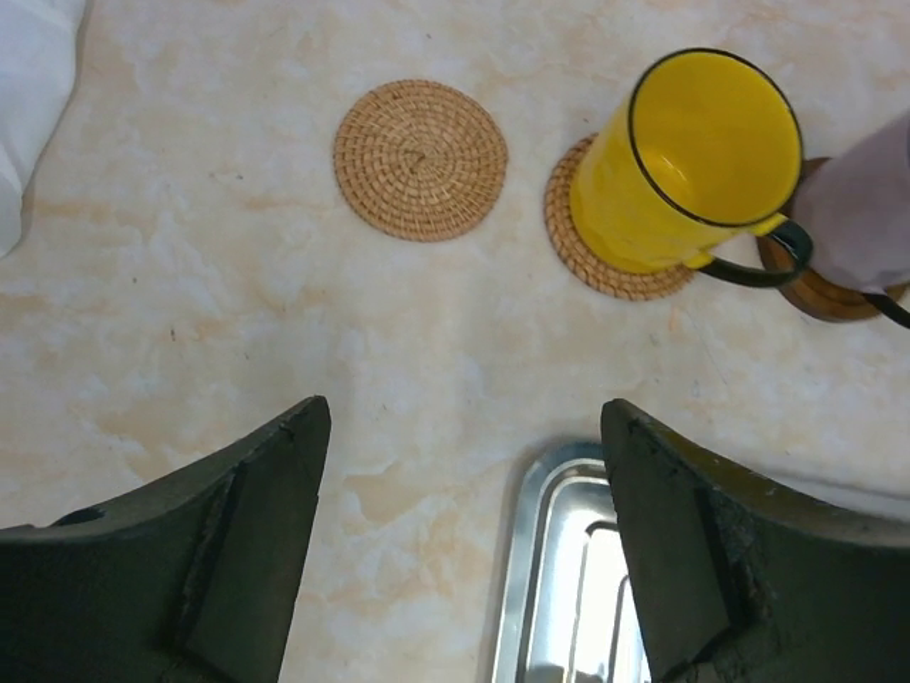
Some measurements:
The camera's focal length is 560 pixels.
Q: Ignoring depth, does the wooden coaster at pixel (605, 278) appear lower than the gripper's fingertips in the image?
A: No.
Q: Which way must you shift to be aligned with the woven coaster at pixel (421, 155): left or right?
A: Left.
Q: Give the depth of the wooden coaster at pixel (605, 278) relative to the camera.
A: About 32.3cm.
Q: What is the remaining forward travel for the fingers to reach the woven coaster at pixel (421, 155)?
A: About 20.3cm.
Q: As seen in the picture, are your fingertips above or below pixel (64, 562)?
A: Above.
